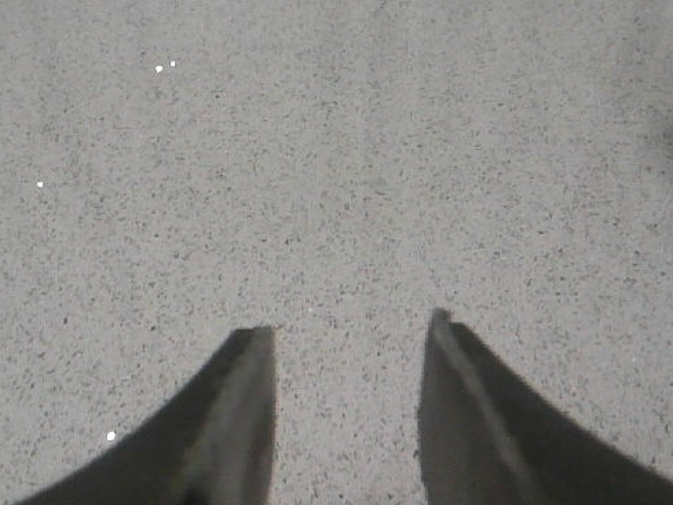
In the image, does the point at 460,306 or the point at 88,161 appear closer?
the point at 460,306

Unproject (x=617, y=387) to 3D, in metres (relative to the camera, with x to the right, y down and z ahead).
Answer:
(0.137, 0.066, 0.335)

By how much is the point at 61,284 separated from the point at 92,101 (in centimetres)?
16.5

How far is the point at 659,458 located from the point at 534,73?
28.7cm

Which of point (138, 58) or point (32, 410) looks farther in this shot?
point (138, 58)

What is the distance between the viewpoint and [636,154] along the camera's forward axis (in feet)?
1.421

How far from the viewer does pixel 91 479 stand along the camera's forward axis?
7.3cm

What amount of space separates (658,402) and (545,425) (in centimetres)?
28.2

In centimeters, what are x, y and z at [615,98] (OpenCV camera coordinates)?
(19.7, -10.8, 46.9)

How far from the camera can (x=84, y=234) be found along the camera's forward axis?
1.346 ft

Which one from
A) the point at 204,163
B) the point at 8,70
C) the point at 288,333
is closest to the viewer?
the point at 288,333

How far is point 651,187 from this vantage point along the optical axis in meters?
0.415

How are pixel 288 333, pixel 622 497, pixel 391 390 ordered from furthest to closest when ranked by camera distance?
pixel 288 333
pixel 391 390
pixel 622 497

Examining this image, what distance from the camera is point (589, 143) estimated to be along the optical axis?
44.1cm

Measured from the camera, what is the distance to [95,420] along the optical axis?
1.102ft

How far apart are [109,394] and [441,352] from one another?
27.6 centimetres

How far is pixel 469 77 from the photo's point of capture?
48.9 centimetres

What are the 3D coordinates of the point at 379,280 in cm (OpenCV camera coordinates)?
(2.4, 1.5, 38.0)

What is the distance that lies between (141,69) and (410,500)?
36.9 centimetres

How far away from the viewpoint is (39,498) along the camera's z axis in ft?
0.229

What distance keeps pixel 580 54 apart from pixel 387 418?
32.8 cm

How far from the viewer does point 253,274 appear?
38.6 cm

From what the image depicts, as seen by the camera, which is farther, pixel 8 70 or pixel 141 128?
pixel 8 70
